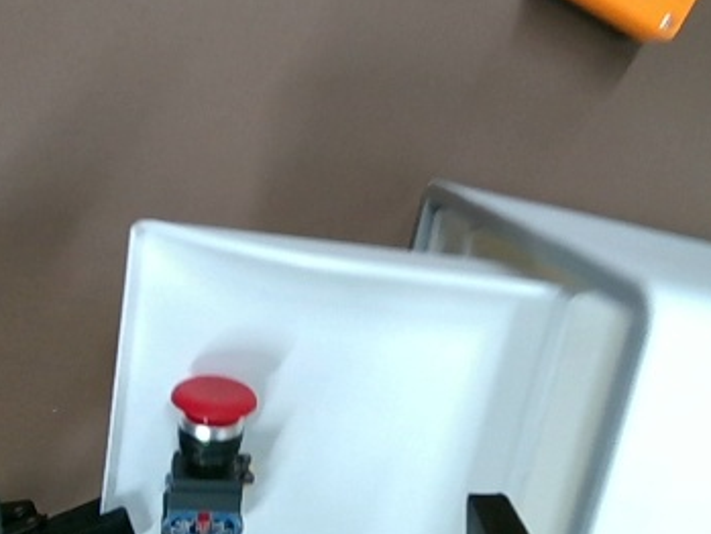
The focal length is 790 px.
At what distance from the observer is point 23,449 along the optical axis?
1.716 ft

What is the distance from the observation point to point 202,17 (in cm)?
47.2

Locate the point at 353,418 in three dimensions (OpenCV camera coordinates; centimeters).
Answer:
(-0.2, 6.7, 35.6)

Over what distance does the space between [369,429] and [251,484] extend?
5.9 centimetres

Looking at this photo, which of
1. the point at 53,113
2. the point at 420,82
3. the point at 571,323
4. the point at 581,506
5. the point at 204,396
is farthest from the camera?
the point at 420,82

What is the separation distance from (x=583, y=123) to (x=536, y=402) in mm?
257

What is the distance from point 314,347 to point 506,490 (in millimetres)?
108

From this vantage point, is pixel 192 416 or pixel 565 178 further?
pixel 565 178

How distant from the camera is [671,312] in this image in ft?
0.862

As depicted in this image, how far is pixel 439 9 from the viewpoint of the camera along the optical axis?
19.45 inches

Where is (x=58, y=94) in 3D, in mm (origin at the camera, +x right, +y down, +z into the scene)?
(-184, -107, 470)

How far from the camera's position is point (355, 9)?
486 mm

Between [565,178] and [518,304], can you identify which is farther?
[565,178]

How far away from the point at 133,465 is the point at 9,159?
227 millimetres

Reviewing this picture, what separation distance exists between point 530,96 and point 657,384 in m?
0.291

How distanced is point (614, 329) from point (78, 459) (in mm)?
389

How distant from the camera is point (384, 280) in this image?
0.333 metres

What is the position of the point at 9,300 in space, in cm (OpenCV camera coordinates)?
(-22.5, 2.2, 49.6)

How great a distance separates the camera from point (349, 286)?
33.3 cm

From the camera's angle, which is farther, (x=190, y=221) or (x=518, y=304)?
(x=190, y=221)

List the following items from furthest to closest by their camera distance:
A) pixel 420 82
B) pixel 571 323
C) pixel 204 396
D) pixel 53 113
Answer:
pixel 420 82 > pixel 53 113 > pixel 204 396 > pixel 571 323

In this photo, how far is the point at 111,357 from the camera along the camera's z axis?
1.696ft

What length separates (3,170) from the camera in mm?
476
